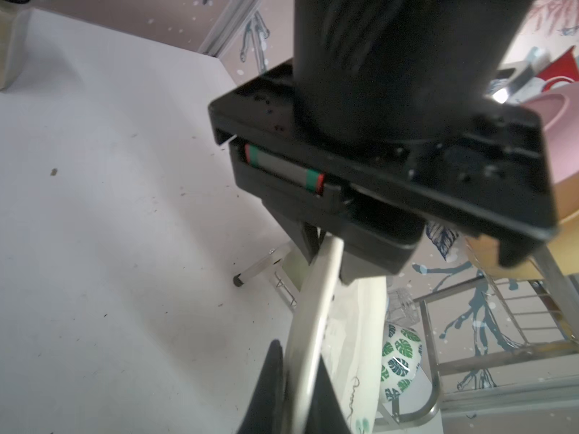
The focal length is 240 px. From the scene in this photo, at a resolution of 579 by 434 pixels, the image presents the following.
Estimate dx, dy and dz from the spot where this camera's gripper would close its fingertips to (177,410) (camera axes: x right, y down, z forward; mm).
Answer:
(-109, 126, 146)

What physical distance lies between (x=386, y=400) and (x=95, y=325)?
1.217 ft

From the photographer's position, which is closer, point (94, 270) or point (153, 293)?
point (94, 270)

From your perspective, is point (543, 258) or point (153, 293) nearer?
point (543, 258)

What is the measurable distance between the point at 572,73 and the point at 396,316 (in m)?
0.498

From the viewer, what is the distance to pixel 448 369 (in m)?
0.382

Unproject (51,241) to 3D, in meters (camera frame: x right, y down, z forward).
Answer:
(-0.218, 0.021, 0.228)

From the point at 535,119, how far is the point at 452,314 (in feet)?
2.555

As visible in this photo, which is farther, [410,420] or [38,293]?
[410,420]

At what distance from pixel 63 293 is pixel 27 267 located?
3.3 centimetres

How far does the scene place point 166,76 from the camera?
0.454 m

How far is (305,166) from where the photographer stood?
2.90 inches

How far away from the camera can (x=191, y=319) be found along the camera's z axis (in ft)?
0.955

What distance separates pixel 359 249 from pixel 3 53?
35.1cm

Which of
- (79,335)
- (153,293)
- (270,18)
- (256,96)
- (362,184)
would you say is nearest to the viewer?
(362,184)

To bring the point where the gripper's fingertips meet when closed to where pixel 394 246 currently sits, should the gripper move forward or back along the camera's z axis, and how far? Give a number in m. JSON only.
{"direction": "back", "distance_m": 0.023}

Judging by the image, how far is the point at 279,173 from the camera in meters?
0.081

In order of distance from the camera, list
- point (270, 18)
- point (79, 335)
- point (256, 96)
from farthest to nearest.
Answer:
point (270, 18) > point (79, 335) > point (256, 96)

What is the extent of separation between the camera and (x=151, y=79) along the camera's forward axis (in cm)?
42.1

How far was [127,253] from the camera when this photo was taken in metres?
0.271

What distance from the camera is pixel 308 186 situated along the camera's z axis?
77 mm

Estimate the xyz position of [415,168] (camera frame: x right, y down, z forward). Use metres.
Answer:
(0.033, -0.012, 0.063)

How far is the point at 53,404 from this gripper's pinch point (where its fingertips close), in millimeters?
216

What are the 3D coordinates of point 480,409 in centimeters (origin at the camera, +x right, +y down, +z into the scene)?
(55.5, 52.4, 70.6)

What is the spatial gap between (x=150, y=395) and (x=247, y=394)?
0.113 metres

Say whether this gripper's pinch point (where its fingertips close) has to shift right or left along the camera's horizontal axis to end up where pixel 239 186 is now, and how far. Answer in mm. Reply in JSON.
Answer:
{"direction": "left", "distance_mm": 20}

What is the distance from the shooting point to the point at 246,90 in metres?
0.093
